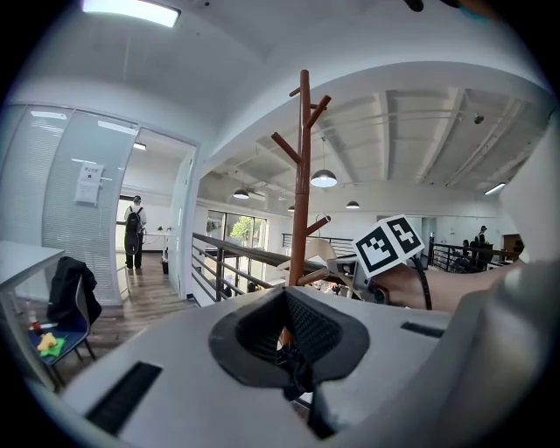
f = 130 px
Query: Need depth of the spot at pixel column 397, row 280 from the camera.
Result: By my estimate, the spot at pixel column 397, row 280 is 15 centimeters from the camera.
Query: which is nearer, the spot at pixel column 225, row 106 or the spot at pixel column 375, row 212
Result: Looking at the spot at pixel column 225, row 106 and the spot at pixel column 375, row 212, the camera sits closer to the spot at pixel column 225, row 106.
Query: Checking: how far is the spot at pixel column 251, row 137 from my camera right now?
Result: Measured from the camera, the spot at pixel column 251, row 137 is 133 centimeters away.
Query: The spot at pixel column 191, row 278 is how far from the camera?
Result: The distance from the camera to the spot at pixel column 191, row 278 is 172 centimeters.
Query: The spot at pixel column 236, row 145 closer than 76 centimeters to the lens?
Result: no
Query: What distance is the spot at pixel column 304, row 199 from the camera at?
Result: The spot at pixel column 304, row 199 has a depth from the camera of 30 centimeters.
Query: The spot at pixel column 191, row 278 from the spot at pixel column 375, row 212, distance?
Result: The spot at pixel column 375, row 212 lies at a distance from the spot at pixel column 191, row 278 of about 617 centimeters.
